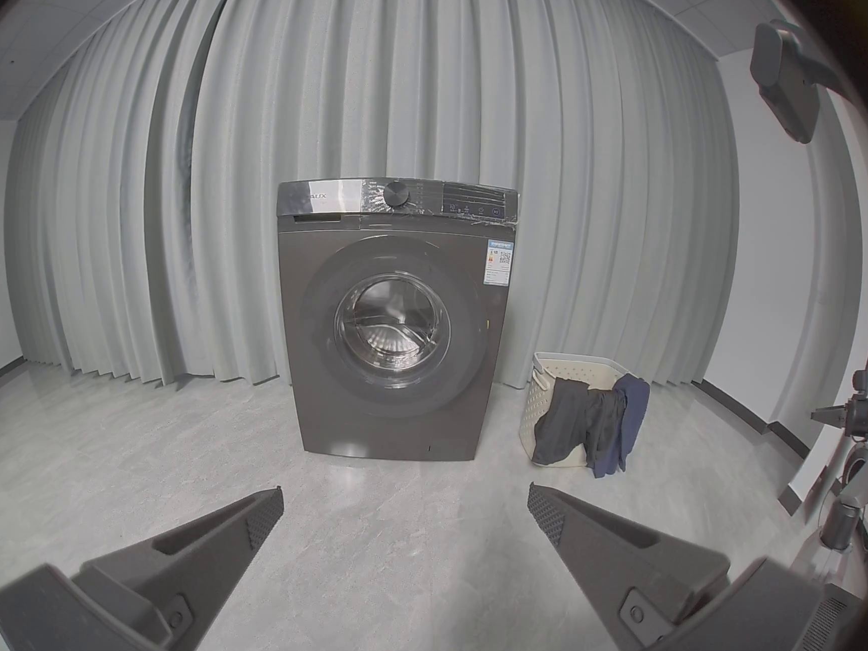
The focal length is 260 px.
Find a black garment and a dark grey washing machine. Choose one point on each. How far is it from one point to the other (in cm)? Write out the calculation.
Black garment: at (578, 421), depth: about 67.5 cm
Dark grey washing machine: at (390, 318), depth: about 65.8 cm
Gap in the image plane: about 62.1 cm
Depth gap = 67.5 - 65.8 = 1.7 cm
Total distance = sqrt(gap in the image plane^2 + depth gap^2) = sqrt(62.1^2 + 1.7^2) = 62.1 cm
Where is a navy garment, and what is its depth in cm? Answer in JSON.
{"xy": [626, 418], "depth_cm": 66.1}
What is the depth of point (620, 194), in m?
0.92
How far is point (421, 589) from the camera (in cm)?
47.5
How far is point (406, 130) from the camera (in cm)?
86.2
